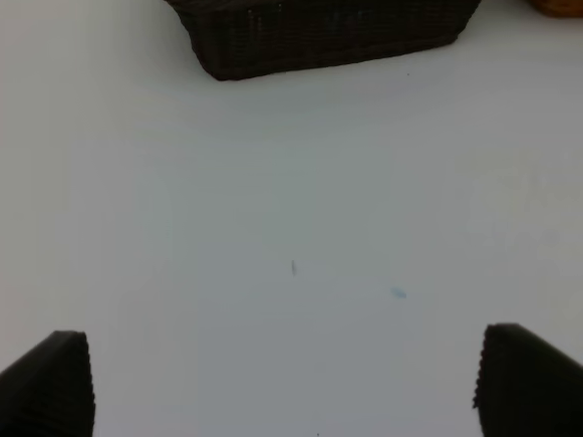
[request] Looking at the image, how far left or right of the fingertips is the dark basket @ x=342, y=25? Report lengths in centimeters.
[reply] 6 cm to the right
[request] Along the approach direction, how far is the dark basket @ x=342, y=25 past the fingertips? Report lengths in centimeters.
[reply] 38 cm
